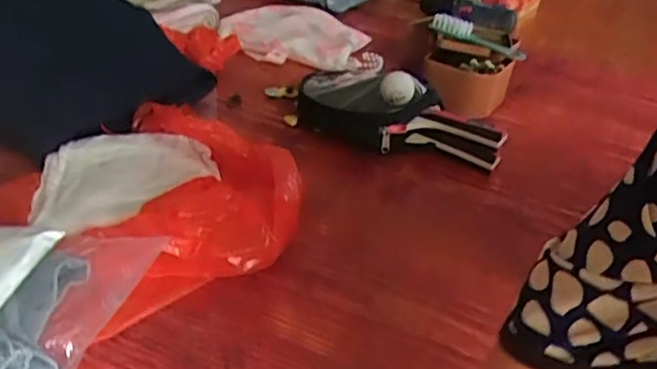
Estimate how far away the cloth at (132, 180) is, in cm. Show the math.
Endpoints: (28, 217), (219, 171)
Real size ≈ 19.2 cm
Apparent size = √((219 − 28)² + (217 − 171)²) = 196 px
Focal length ≈ 620 px
Distance = focal length × real size / apparent size = 620 × 19.2 / 196 = 60.7 cm
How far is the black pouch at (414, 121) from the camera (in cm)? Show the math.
Endpoints: (298, 101), (507, 135)
Real size ≈ 25.1 cm
Apparent size = √((507 − 298)² + (135 − 101)²) = 212 px
Distance = focal length × real size / apparent size = 620 × 25.1 / 212 = 73.4 cm
